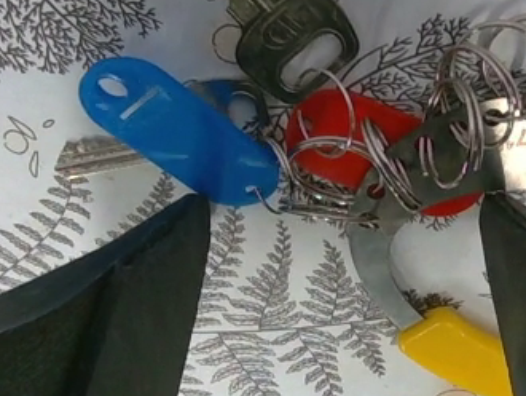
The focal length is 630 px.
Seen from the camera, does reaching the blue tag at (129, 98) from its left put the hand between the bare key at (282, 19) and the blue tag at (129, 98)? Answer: No.
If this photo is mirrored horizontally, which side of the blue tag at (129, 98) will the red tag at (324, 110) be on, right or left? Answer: Left.
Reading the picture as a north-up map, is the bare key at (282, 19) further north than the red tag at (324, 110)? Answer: Yes.
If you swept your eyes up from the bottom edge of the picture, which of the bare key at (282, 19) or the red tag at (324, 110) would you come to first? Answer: The red tag.
